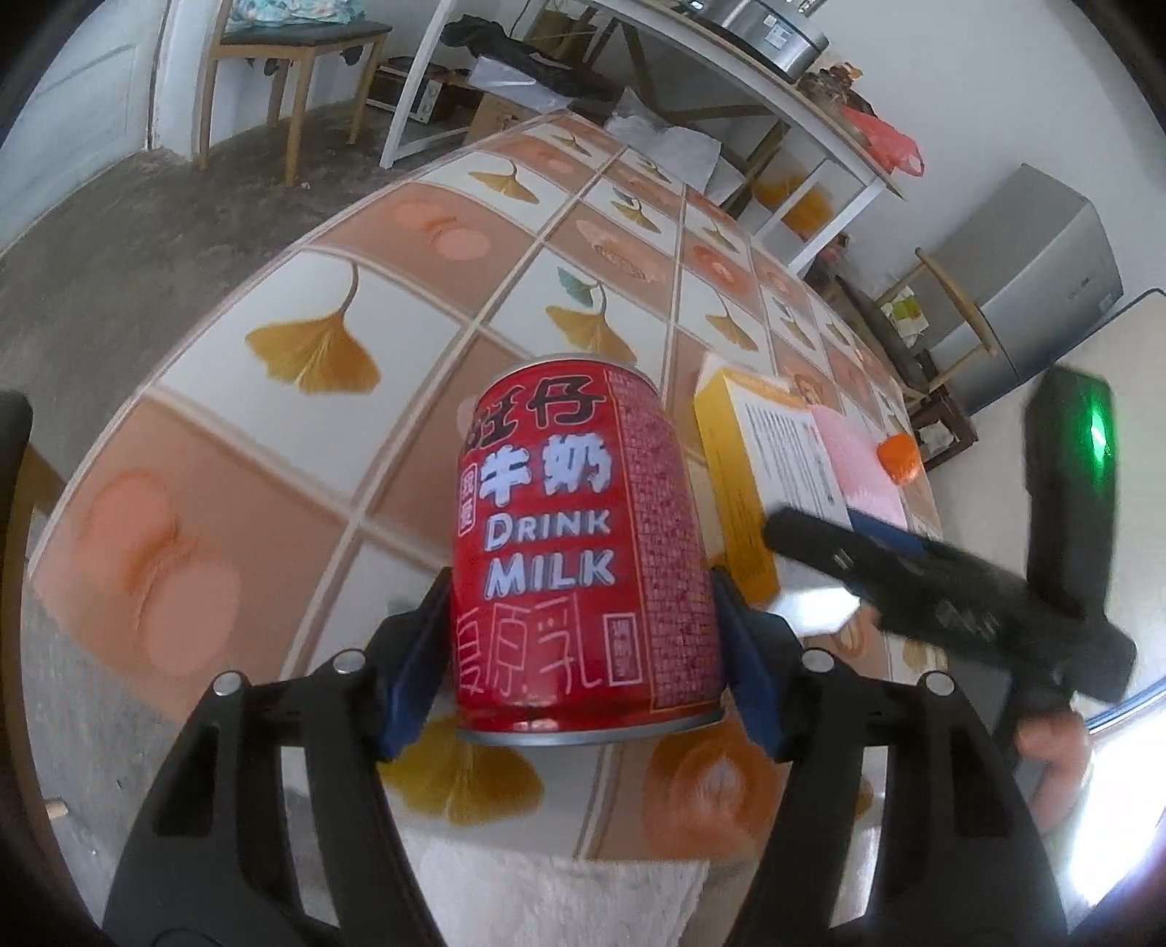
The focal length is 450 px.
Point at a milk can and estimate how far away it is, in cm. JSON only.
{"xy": [583, 553], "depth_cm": 8.5}
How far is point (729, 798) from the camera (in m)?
0.13
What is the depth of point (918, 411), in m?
1.27
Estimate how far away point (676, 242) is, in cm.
35.8
